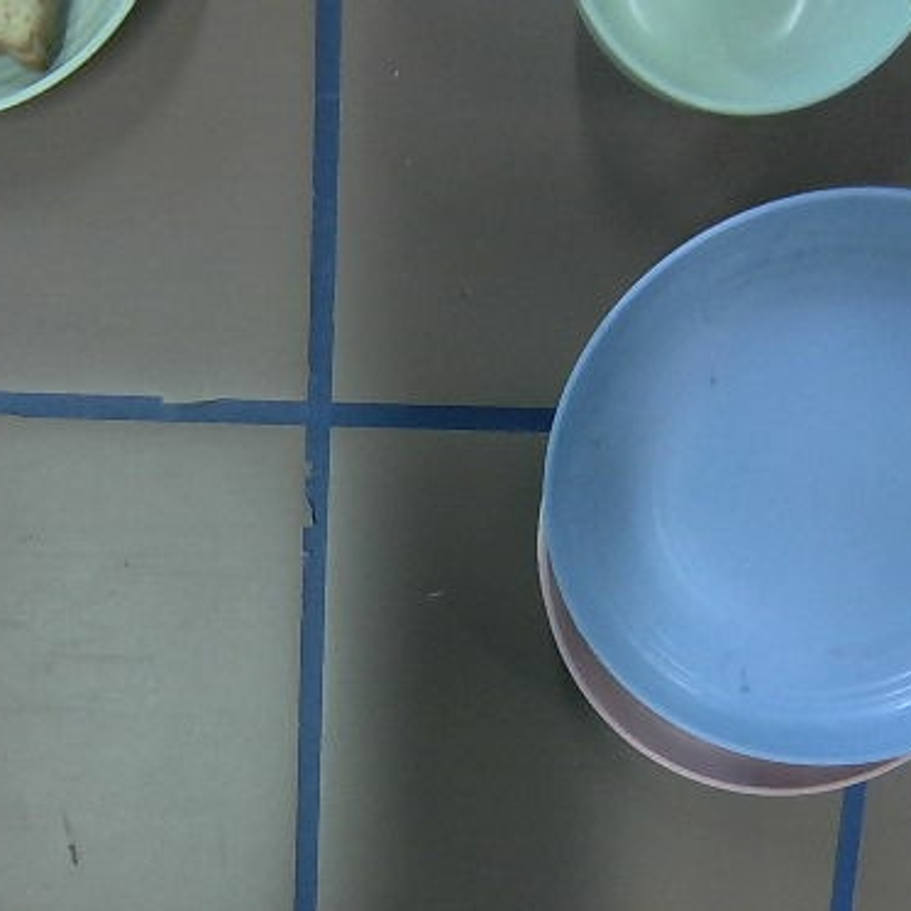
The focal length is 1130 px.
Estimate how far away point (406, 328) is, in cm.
46.5
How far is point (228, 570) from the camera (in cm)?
48.4
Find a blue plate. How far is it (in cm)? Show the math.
Location: (838, 428)
Endpoints: (841, 191), (841, 760)
Span in pixels = 760 − 191 = 569 px
Actual span ≈ 20.4 cm
Distance from the camera = focal length × actual span ÷ span in pixels = 1130 × 20.4 ÷ 569 = 40.5 cm
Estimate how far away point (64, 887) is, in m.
0.511
